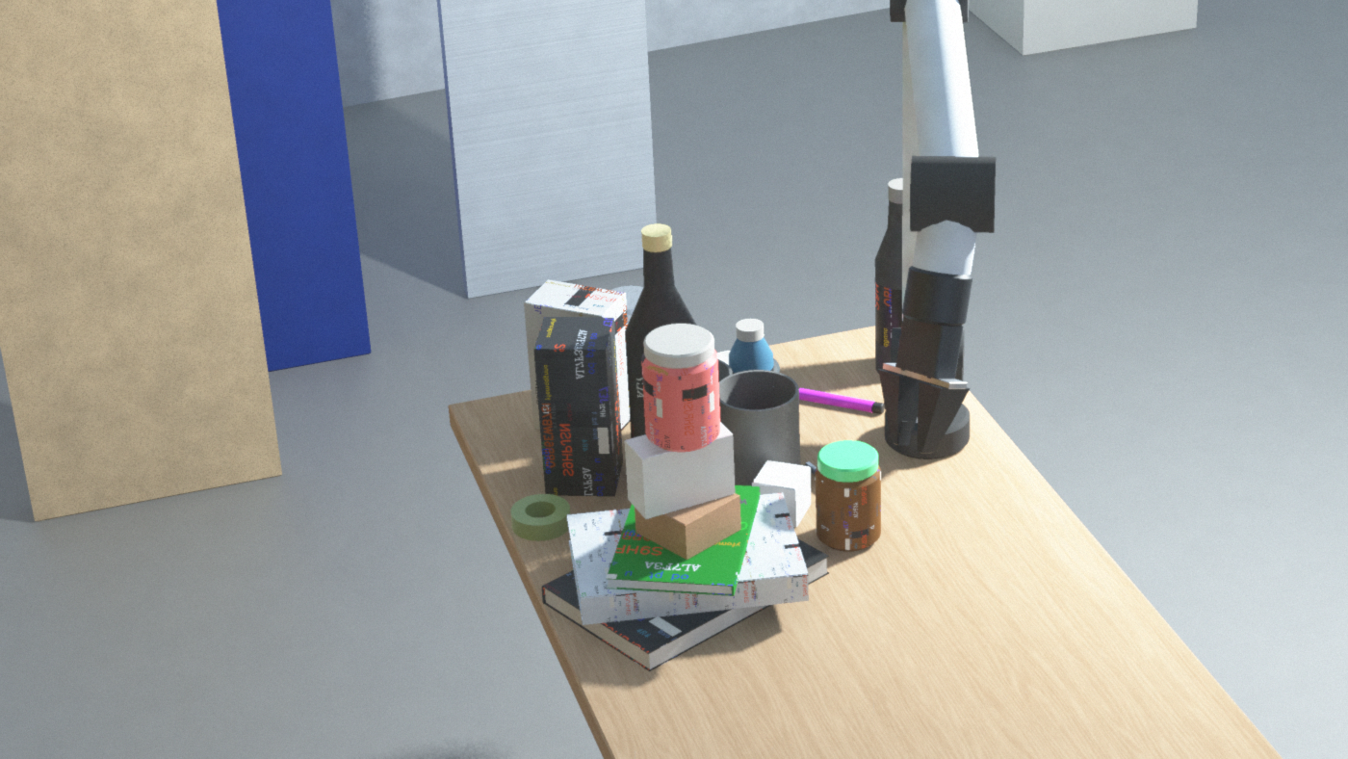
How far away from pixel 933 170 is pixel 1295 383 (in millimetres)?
1927

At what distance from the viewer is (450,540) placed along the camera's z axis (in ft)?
12.229

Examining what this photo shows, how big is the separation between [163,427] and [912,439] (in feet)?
5.007

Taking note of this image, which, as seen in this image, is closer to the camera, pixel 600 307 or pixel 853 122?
pixel 600 307

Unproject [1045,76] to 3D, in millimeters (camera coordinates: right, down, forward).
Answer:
(768, -627, 5187)

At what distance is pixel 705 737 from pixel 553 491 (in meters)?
0.457

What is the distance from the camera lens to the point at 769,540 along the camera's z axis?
8.116 feet

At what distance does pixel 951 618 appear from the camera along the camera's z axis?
243.5 cm

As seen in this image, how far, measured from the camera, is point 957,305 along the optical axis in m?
2.286

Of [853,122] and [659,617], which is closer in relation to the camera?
[659,617]

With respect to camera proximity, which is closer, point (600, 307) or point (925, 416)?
point (925, 416)

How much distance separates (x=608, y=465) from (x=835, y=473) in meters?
0.269

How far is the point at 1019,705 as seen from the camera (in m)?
2.308

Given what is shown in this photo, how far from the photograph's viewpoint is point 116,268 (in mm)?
3670

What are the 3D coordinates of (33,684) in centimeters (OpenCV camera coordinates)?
(-88.3, 42.0, 345.3)

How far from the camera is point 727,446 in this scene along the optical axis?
7.950 ft

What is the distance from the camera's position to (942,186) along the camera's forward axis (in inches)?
89.03
